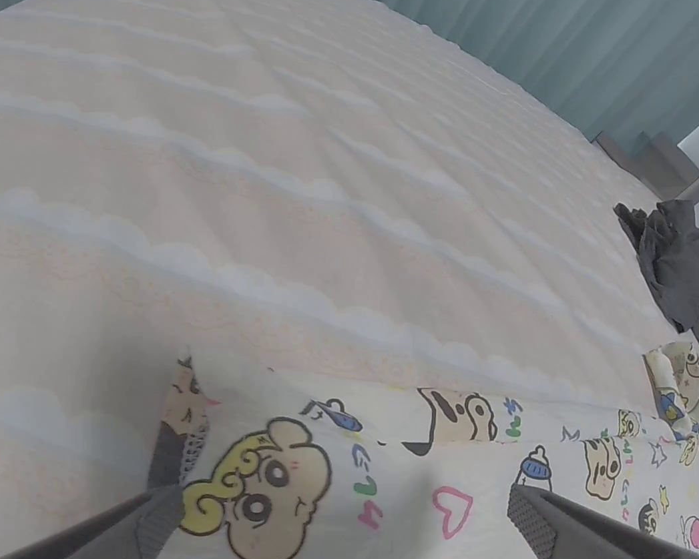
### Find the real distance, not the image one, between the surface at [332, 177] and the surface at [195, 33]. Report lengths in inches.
Just about 8.8 in.

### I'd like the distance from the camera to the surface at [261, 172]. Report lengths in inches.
Depth: 7.4 in.

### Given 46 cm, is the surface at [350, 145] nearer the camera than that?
Yes.

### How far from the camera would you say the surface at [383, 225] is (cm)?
It's about 20.4 cm away.

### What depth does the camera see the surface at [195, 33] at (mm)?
Looks like 273 mm.

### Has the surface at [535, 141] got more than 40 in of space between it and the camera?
No.

